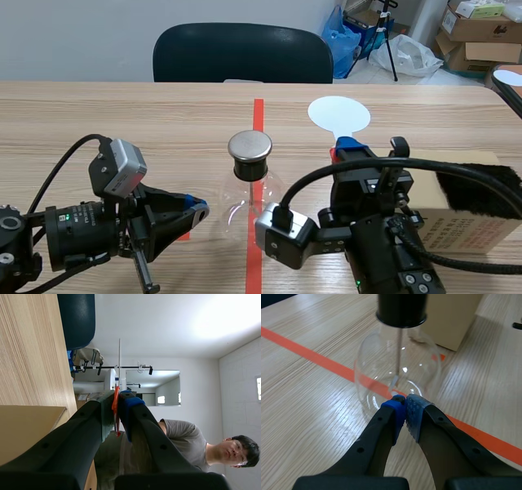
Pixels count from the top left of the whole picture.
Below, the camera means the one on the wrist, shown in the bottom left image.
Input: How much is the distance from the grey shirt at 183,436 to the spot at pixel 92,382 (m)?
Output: About 1.712 meters.
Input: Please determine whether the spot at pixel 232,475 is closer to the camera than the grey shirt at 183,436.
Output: No.
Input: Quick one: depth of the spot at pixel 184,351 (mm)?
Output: About 2194 millimeters.
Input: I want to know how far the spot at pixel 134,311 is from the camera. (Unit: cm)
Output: About 136.5 centimeters.
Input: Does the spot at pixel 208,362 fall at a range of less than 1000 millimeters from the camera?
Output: No.
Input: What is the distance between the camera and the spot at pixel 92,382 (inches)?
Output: About 92.7 inches.
